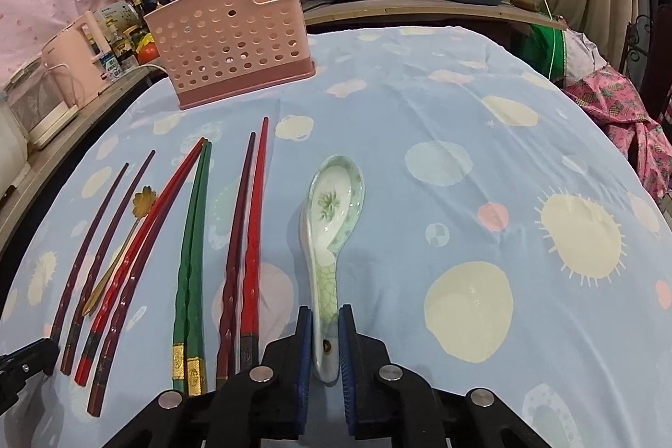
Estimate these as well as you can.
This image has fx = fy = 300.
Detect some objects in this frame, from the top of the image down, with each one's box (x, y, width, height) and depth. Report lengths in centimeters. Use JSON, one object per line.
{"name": "red chopstick", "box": [239, 117, 30, 254], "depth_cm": 12.5}
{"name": "red chopstick", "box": [216, 132, 40, 257], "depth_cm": 11.9}
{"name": "green chopstick", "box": [172, 141, 40, 254], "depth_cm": 11.9}
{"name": "gold metal spoon", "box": [82, 186, 75, 131], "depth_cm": 21.0}

